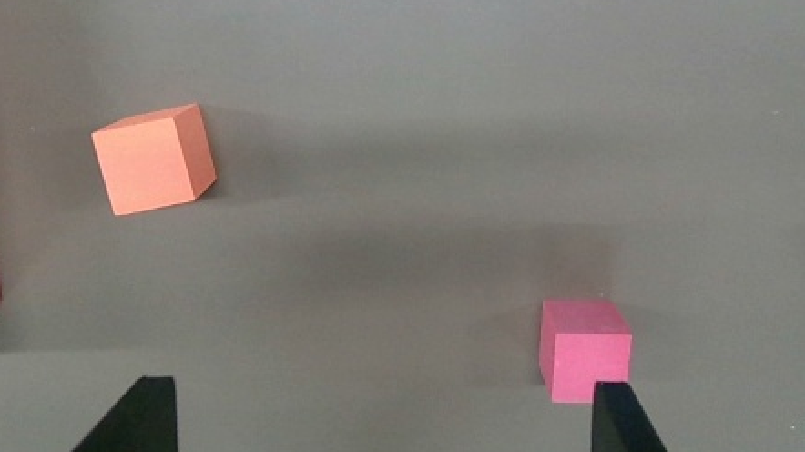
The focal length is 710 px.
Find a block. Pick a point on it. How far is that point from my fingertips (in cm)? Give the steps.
Where the fingertips would meet: at (387, 397), depth ≈ 16.4 cm
Block: at (157, 163), depth ≈ 49.6 cm
Forward = object depth - fingertip depth = 49.6 - 16.4 = 33.2 cm
Right of the fingertips ≈ -18.3 cm
Down from the fingertips ≈ -3.9 cm
Distance = √(forward² + right² + down²) = √(33.2² + (-18.3)² + (-3.9)²) = 38.1 cm
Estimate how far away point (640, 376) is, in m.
0.606
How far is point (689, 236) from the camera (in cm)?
58.2
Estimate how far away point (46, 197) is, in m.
0.560
